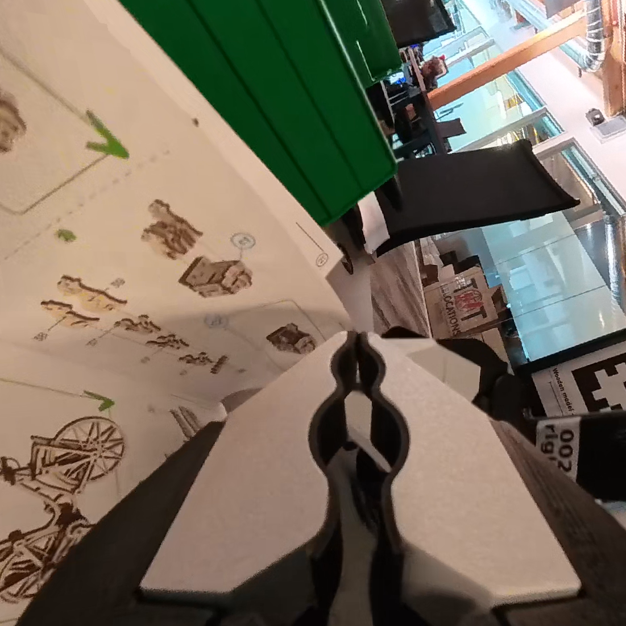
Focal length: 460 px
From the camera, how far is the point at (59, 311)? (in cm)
13.3 cm from the camera.
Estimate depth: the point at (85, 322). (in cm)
I'd say 13.8 cm.
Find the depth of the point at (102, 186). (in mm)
Close to 107 mm.
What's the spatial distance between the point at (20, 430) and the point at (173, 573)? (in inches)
I get 3.3 in.
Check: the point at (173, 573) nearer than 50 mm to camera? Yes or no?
No.
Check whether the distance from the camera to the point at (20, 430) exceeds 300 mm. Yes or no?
No.
